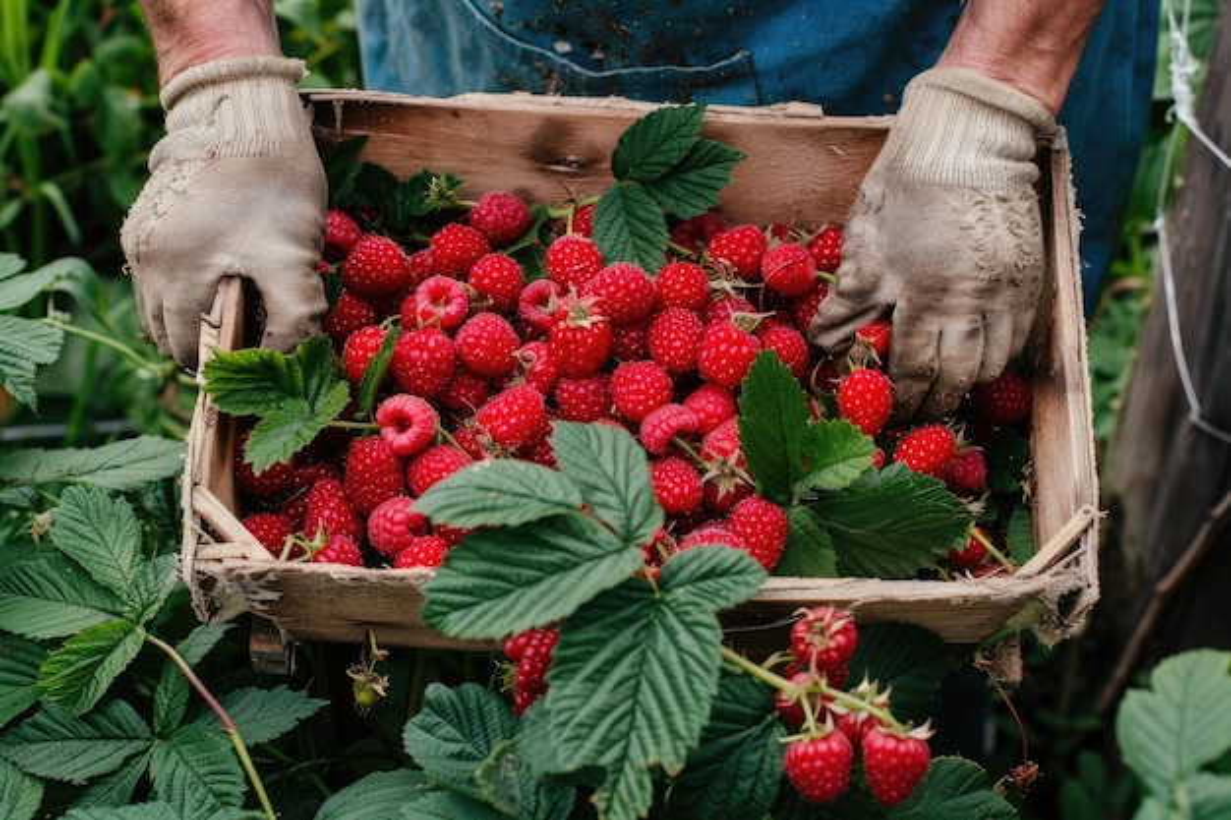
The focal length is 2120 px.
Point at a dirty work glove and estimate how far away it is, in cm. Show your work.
Location: (946, 238)
Edge pixels: (911, 415), (978, 73)
Apparent size = √((978 - 911)² + (415 - 73)²) = 349 px
True size ≈ 17.2 cm
Depth = focal length × true size / apparent size = 2120 × 17.2 / 349 = 104.5 cm
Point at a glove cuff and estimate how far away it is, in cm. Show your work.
Location: (966, 132)
Edge pixels: (891, 130), (1051, 132)
Apparent size = √((1051 - 891)² + (132 - 130)²) = 160 px
True size ≈ 8.0 cm
Depth = focal length × true size / apparent size = 2120 × 8.0 / 160 = 106.0 cm
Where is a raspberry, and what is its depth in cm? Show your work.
Location: (893, 763)
Edge pixels: (885, 805), (899, 734)
Apparent size = √((899 - 885)² + (805 - 734)²) = 72 px
True size ≈ 2.8 cm
Depth = focal length × true size / apparent size = 2120 × 2.8 / 72 = 82.4 cm
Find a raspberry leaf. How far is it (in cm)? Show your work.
Location: (524, 577)
Edge pixels: (423, 606), (638, 545)
Apparent size = √((638 - 423)² + (606 - 545)²) = 223 px
True size ≈ 8.9 cm
Depth = focal length × true size / apparent size = 2120 × 8.9 / 223 = 84.6 cm
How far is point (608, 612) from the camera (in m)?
0.843
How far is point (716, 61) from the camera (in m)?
1.232
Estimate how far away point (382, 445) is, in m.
1.010
